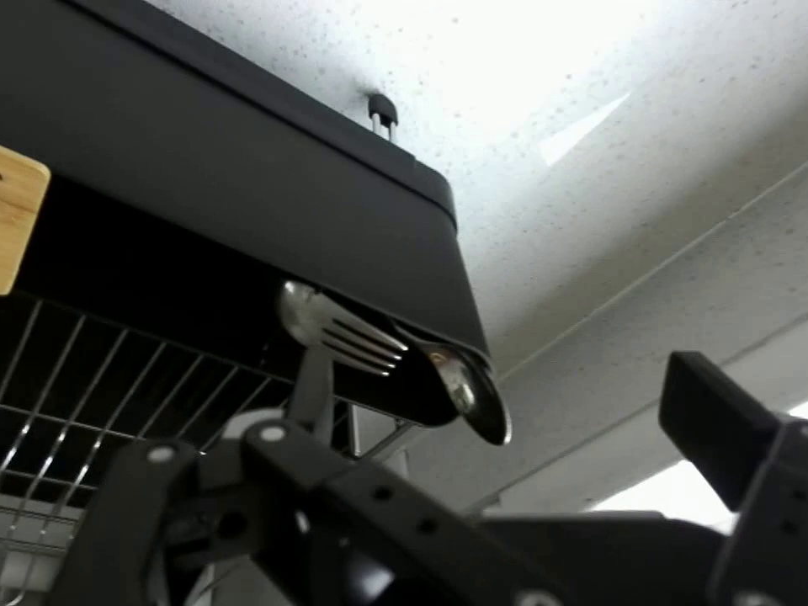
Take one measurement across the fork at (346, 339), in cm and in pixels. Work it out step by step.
Real span ≈ 5.5 cm
Opposite edges: (278, 298), (394, 369)
Apparent span = √((394 − 278)² + (369 − 298)²) = 136 px
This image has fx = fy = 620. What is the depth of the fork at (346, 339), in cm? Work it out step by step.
Distance from the camera = focal length × real span ÷ apparent span = 620 × 5.5 ÷ 136 = 25.1 cm
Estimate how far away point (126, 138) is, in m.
0.218
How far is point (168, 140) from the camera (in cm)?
23.1
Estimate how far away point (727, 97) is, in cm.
40.2
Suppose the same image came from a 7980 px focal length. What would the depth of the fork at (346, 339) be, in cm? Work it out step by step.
Distance from the camera = focal length × real span ÷ apparent span = 7980 × 5.5 ÷ 136 = 322.7 cm
